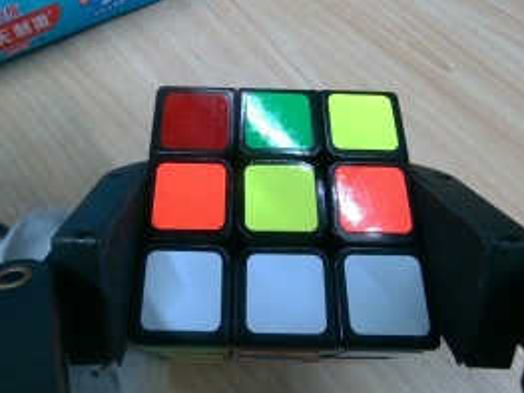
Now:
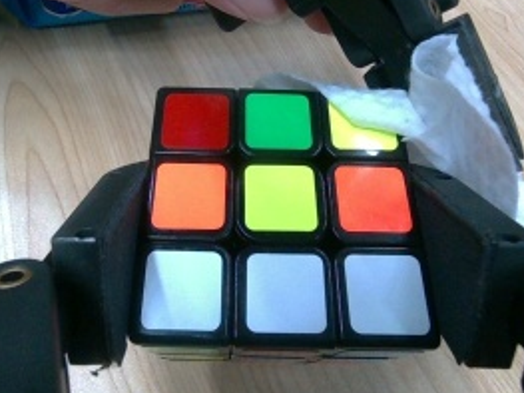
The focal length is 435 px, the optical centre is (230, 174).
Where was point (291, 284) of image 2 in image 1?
moved
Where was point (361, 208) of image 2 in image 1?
moved
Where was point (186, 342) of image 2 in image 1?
on the gripper
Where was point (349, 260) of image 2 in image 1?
moved
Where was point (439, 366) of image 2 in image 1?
hidden
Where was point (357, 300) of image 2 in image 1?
moved
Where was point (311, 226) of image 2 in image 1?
moved
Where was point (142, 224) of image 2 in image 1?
on the gripper
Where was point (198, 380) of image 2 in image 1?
out of view
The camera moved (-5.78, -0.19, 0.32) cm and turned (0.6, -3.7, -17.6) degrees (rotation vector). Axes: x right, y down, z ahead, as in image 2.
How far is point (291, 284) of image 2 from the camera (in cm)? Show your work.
Match in image 1: it moved, so can't triangulate
Depth by eye ≈ 7.3 cm
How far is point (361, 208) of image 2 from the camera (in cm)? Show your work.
Match in image 1: it moved, so can't triangulate
Depth by eye ≈ 8.0 cm
